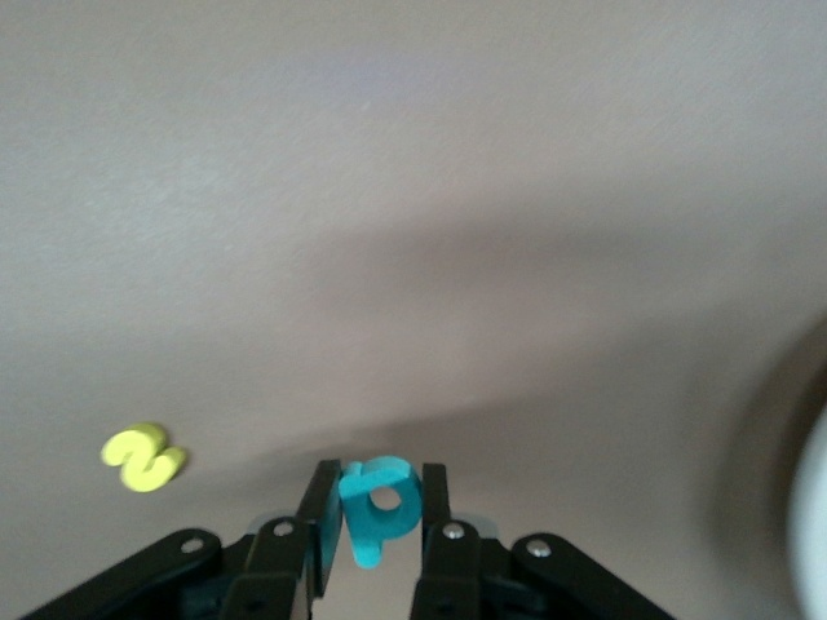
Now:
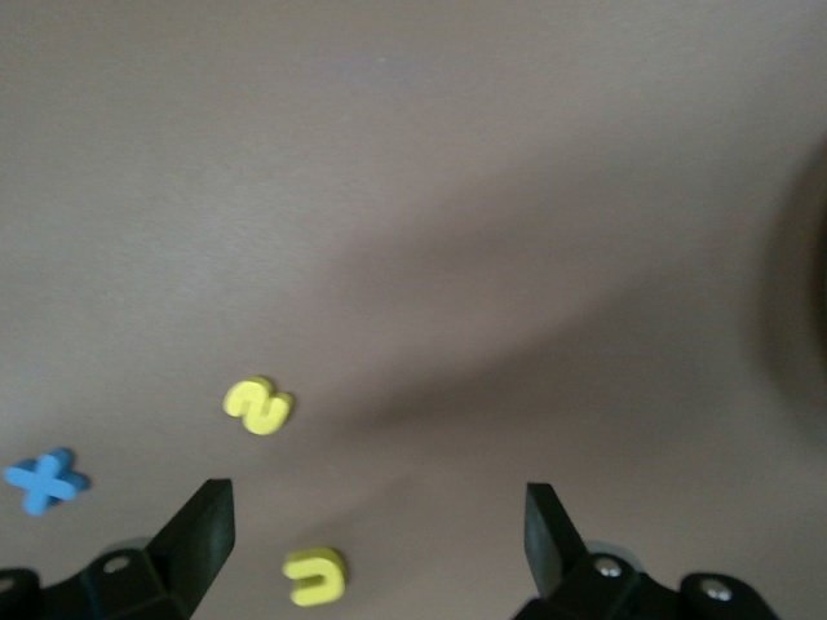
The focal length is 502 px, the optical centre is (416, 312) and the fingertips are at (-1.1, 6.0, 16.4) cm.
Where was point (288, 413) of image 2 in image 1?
[175, 473]
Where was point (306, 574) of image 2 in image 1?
out of view
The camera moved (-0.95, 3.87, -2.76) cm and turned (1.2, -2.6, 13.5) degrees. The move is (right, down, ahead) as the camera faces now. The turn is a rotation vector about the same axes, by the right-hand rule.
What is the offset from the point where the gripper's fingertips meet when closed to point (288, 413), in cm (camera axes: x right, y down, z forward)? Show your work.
Same point in image 1: (175, 473)
Lens distortion: small
Without the rotation = (175, 473) rotated by (-1.2, 2.6, -13.5) degrees = (245, 530)
Parallax in y = 530 - 413 = 117 px
Pixels from centre = 530 - 312 = 218 px
Depth = (focal length × move down - pixels from centre × move ahead) / parallax = (502 × 3.87 - 218 × (-2.76)) / 117 = (1942.74 - (-601.68)) / 117 = 2544.42 / 117 = 21.7 cm
Right of the camera = (x - centre x) × depth / focal length = (288 - 416) × 21.7 / 502 = -5.5 cm
Down from the camera = (y - centre y) × depth / focal length = (413 - 312) × 21.7 / 502 = 4.4 cm
From the fingertips = (right, down, depth) - fingertips = (-5.5, 4.4, 21.7) - (-1.1, 6.0, 16.4) = (-4.4, -1.6, 5.3) cm
Would closing now pinch that exact spot? no
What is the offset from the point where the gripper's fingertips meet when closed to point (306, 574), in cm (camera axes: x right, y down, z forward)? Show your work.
Same point in image 1: out of view, so can't triangulate
Estimated depth ≈ 22.4 cm
Right of the camera = (x - centre x) × depth / focal length = (306 - 416) × 22.4 / 502 = -4.9 cm
Down from the camera = (y - centre y) × depth / focal length = (574 - 312) × 22.4 / 502 = 11.7 cm
From the fingertips = (right, down, depth) - fingertips = (-4.9, 11.7, 22.4) - (-1.1, 6.0, 16.4) = (-3.8, 5.7, 6.0) cm
Would closing now pinch that exact spot? no
